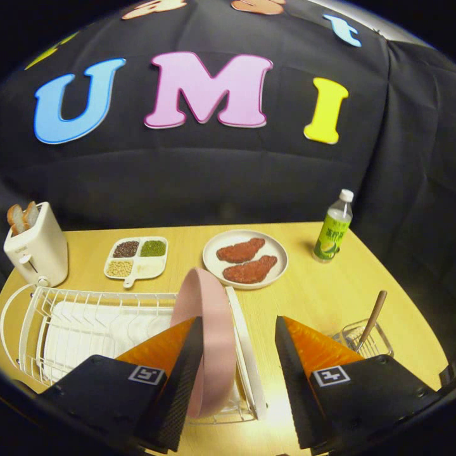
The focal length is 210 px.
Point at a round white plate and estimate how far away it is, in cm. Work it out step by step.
Location: (220, 268)
Edges: (202, 259), (287, 259)
Span in pixels = 287 − 202 = 85 px
True span ≈ 19.2 cm
Distance from the camera = focal length × true span / span in pixels = 210 × 19.2 / 85 = 47.4 cm
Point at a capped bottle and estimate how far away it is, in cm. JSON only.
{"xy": [333, 227], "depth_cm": 43.6}
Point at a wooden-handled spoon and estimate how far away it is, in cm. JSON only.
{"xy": [372, 316], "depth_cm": 24.6}
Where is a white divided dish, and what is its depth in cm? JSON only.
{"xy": [137, 258], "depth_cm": 43.5}
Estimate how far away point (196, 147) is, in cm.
53.0
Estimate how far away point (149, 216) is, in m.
0.611
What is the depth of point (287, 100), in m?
0.506
